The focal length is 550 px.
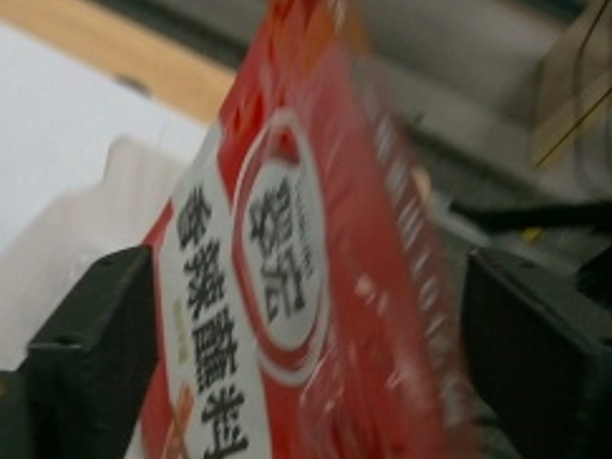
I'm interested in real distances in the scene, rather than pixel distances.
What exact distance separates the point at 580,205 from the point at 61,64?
110.6 centimetres

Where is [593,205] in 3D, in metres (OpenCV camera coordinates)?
(0.590, -0.048, 1.182)

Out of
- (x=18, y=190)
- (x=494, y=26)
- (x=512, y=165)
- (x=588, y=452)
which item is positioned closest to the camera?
(x=588, y=452)

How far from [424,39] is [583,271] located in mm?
828

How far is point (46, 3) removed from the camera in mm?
449

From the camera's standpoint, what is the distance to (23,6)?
0.439 meters

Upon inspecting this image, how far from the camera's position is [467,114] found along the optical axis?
5.090 ft

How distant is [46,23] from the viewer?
434 millimetres

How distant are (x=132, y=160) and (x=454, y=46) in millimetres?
1649

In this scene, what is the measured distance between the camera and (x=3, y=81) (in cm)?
36.3

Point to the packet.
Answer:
(295, 313)

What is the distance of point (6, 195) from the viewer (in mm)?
314

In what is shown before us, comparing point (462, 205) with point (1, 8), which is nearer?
point (1, 8)

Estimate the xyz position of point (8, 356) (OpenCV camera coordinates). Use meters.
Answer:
(-0.150, 0.064, 0.261)

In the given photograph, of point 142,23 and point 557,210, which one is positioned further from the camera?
point 142,23

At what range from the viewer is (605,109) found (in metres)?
1.342

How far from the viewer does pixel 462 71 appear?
166.3 cm

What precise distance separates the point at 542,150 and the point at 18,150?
1.401 meters
